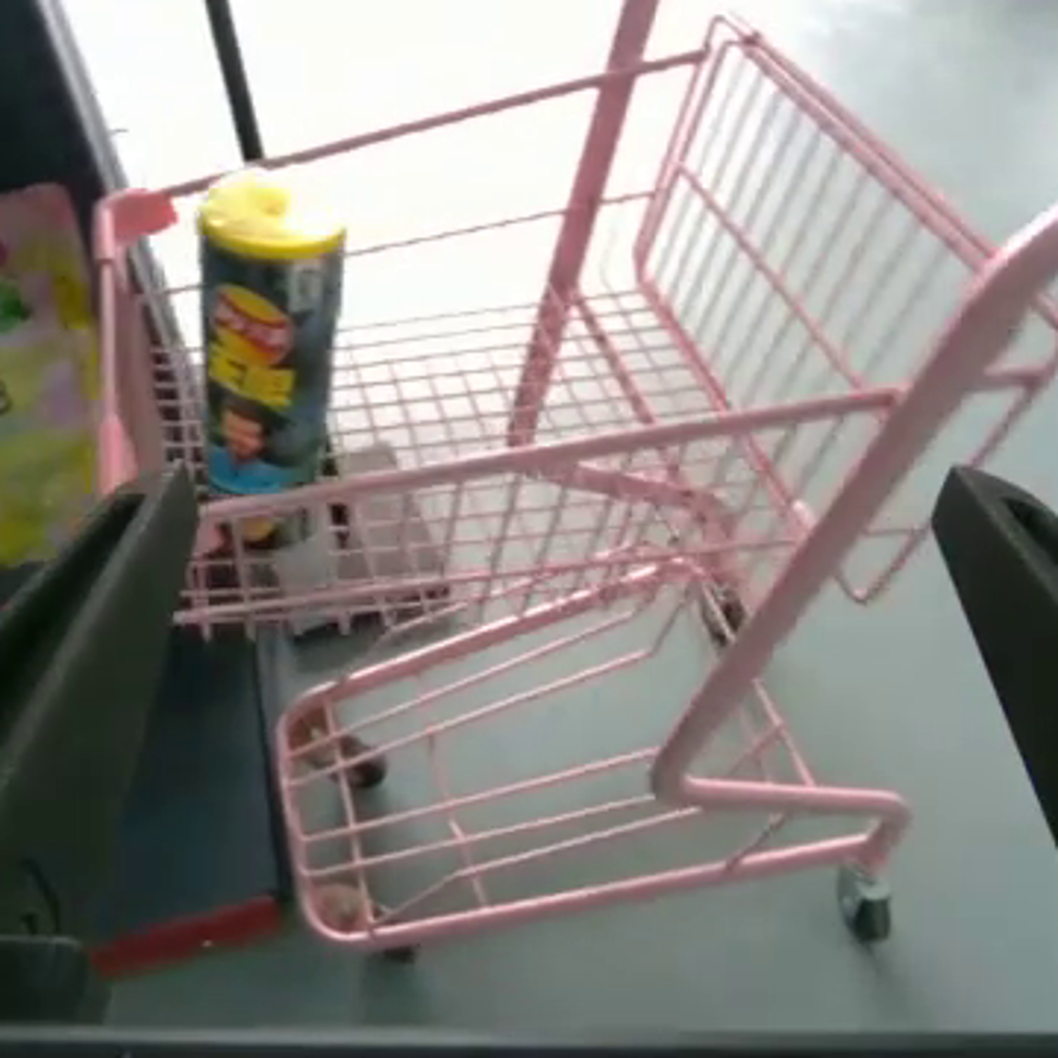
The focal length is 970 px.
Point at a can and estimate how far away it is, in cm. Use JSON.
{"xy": [271, 245], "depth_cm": 42.3}
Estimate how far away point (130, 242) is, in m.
0.618
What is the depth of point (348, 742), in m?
1.056
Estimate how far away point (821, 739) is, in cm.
114.7
